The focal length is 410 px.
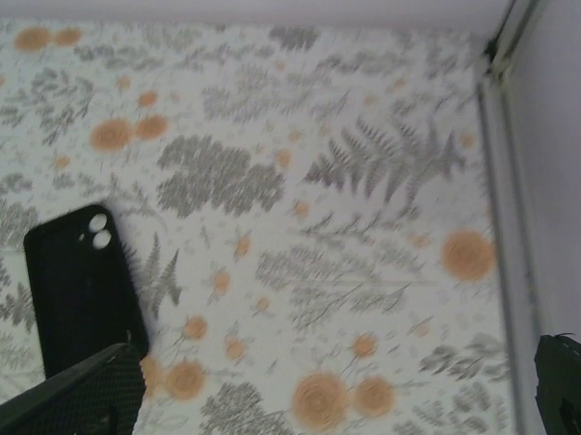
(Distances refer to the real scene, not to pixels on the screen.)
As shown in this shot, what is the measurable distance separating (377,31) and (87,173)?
0.34 m

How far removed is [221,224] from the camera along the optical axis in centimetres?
38.2

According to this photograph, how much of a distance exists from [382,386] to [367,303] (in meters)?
0.07

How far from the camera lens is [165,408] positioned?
32.2 cm

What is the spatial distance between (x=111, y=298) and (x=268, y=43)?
31.2cm

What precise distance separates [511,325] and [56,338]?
366 mm

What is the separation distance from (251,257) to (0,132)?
299mm

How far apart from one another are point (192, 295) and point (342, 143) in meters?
0.20

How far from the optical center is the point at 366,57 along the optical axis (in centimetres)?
45.1

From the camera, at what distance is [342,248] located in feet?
1.18

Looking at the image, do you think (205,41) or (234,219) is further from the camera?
(205,41)

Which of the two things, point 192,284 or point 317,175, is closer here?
point 192,284

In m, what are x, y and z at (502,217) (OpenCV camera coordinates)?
(0.193, 0.001, 0.359)

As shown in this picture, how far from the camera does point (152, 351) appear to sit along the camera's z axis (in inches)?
13.41

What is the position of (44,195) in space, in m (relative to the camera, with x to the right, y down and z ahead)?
(-0.230, -0.020, 0.413)

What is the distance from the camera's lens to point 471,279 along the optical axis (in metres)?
0.34

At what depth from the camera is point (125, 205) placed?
0.40 metres

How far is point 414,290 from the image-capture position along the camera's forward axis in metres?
0.34

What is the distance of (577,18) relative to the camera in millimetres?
302

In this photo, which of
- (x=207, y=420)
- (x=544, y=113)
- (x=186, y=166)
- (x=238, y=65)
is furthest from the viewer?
(x=238, y=65)

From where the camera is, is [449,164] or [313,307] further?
[449,164]

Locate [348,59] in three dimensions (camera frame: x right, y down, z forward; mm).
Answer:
(64, -175, 452)

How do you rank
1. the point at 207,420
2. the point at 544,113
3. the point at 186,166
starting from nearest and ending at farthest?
1. the point at 207,420
2. the point at 544,113
3. the point at 186,166
